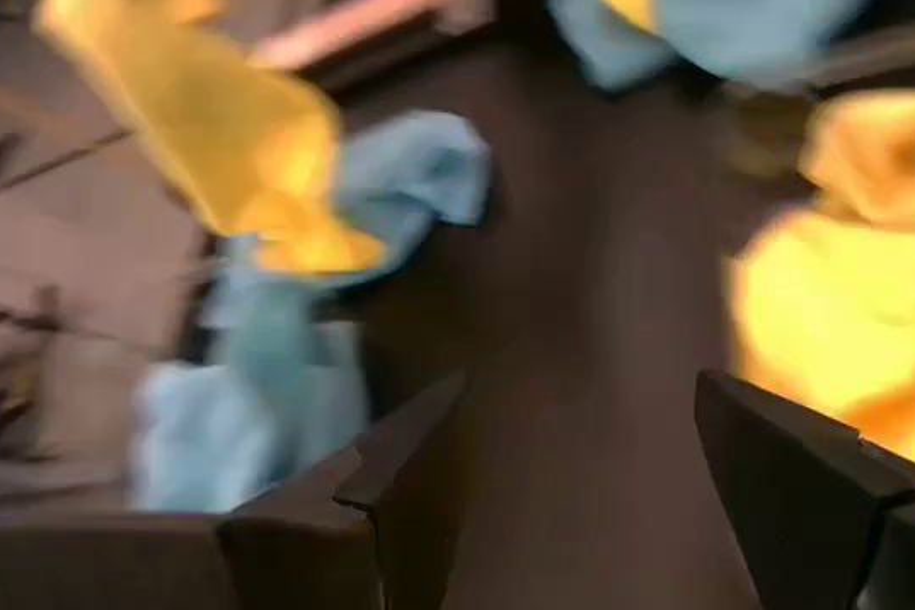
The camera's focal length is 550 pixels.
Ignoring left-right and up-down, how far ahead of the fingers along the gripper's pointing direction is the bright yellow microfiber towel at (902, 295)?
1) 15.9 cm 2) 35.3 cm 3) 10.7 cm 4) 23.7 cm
3
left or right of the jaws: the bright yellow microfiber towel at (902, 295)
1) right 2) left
1
